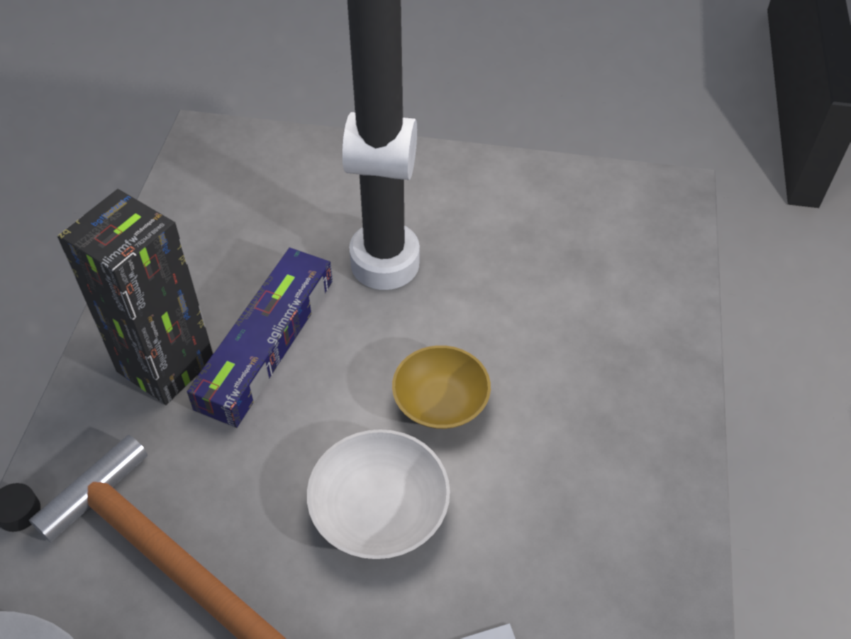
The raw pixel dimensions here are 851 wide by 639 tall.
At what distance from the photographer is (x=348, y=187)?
1108 mm

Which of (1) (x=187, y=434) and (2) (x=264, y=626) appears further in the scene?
(1) (x=187, y=434)

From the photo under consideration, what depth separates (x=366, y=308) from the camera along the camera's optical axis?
0.999 metres

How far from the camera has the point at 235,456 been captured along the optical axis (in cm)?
88.9

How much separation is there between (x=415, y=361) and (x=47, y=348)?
3.916ft

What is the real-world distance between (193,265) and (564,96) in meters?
1.534

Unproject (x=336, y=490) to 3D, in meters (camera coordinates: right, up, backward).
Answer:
(-0.081, -0.154, -0.862)

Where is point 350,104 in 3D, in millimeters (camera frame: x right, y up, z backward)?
(-183, 528, -2332)

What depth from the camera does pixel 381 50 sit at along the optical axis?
0.785 m

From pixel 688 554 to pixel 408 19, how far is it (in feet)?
6.578

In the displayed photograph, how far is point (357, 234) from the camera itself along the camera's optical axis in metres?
1.015

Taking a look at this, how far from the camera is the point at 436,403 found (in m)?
0.922

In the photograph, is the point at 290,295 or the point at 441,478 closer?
the point at 441,478

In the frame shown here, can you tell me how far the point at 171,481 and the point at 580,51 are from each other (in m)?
1.911

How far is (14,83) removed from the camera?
7.773 ft

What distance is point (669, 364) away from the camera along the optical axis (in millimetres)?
958

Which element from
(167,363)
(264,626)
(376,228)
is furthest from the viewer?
(376,228)
